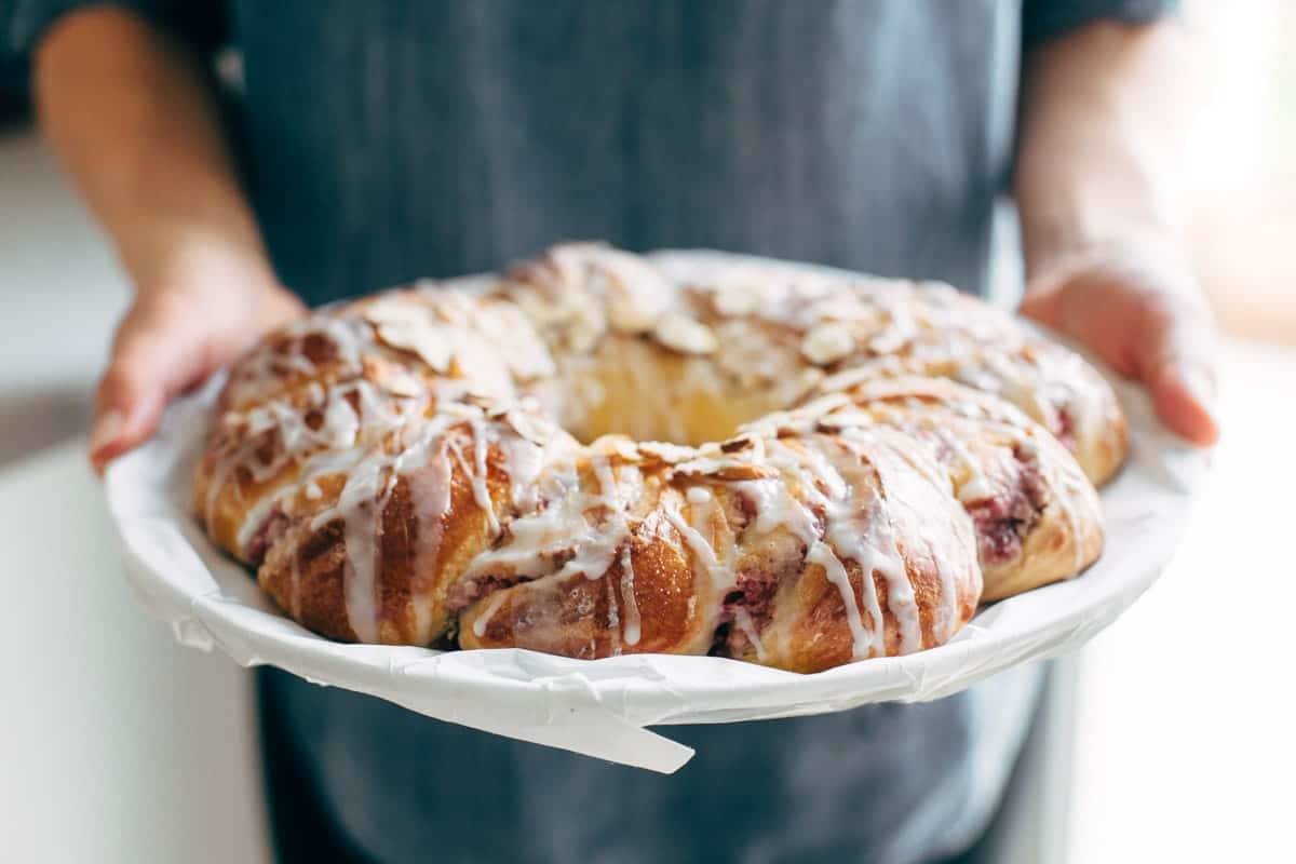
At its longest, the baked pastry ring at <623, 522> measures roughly 28.0 cm.
